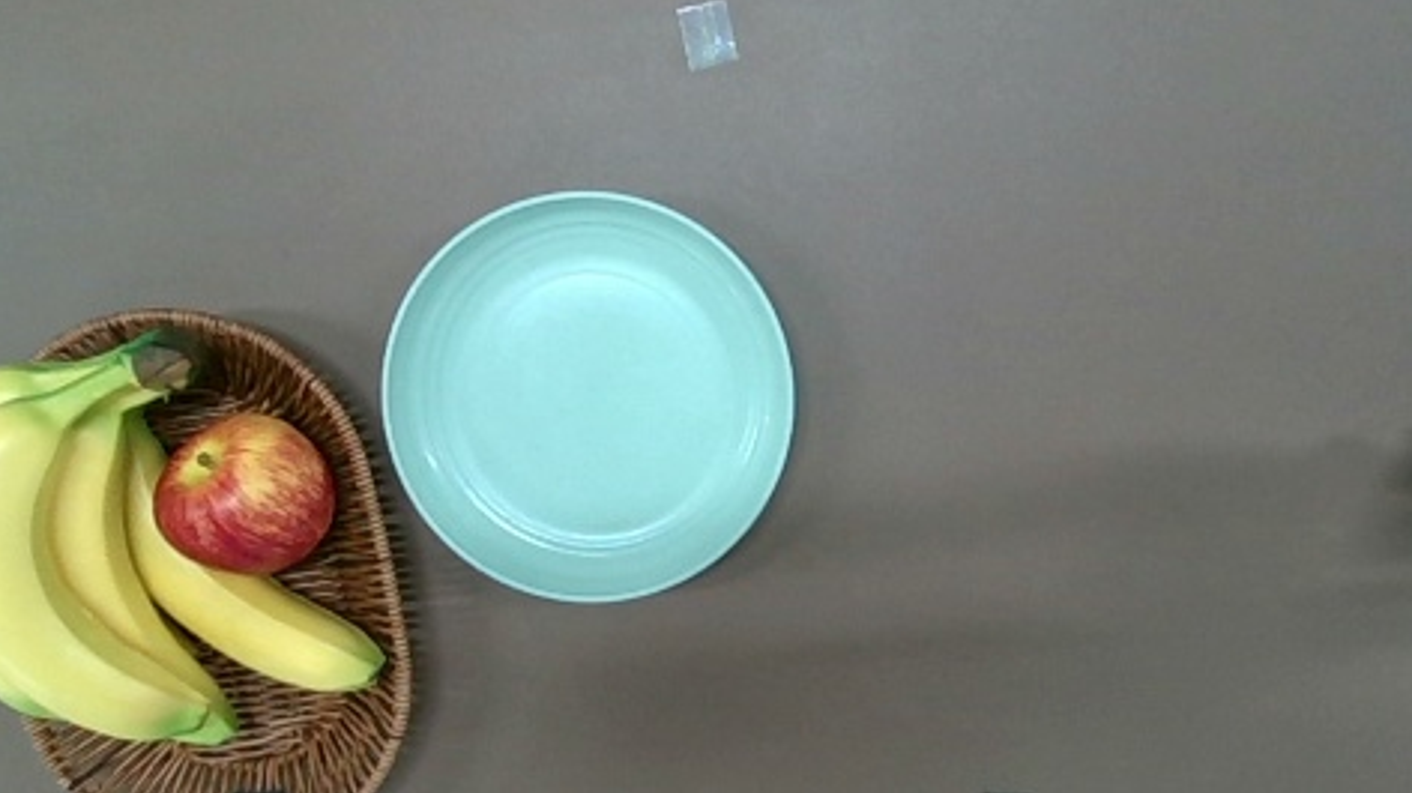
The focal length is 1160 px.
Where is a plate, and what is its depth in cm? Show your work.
Pixel: (590, 396)
Edge pixels: (381, 397), (797, 397)
Size in pixels = 797 - 381 = 416 px
Physical size ≈ 19.8 cm
Depth = focal length * physical size / size in pixels = 1160 * 19.8 / 416 = 55.2 cm
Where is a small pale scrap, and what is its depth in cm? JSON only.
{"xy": [707, 34], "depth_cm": 55.4}
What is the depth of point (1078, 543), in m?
0.570
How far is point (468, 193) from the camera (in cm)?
56.9
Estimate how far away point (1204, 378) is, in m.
0.557
